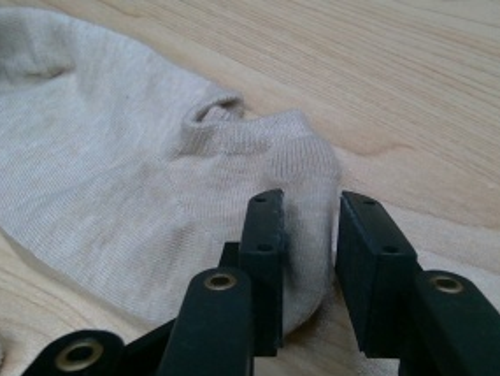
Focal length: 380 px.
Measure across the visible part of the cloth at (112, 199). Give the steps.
Physical size ≈ 8.3 cm
Opposite edges: (76, 284), (171, 63)
Apparent size = √((171 - 76)² + (284 - 63)²) = 241 px
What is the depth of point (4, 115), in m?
0.138
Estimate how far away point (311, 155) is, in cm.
10.3
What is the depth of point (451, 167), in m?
0.128
